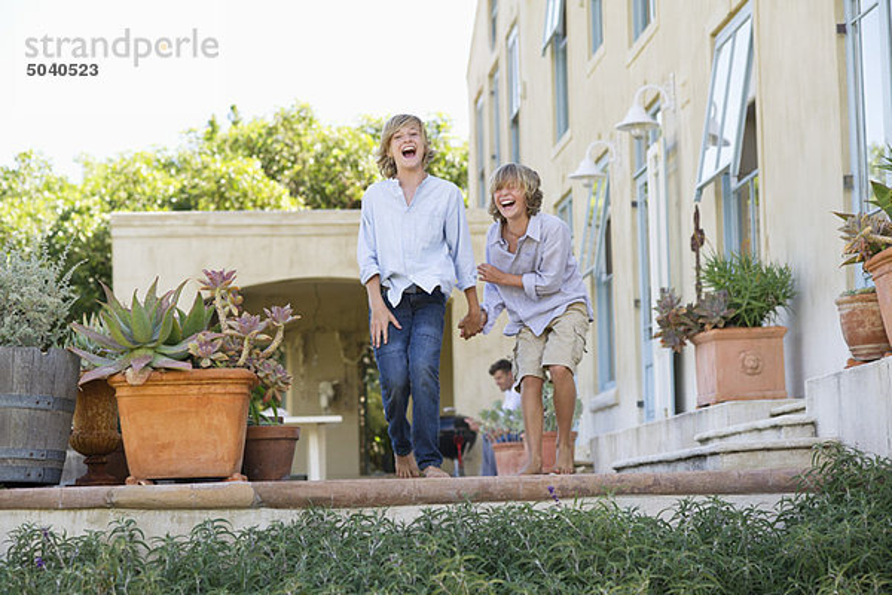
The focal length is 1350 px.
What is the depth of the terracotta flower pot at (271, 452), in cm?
571.5
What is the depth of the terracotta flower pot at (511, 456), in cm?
1168.8
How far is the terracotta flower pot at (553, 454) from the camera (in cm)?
1071.9
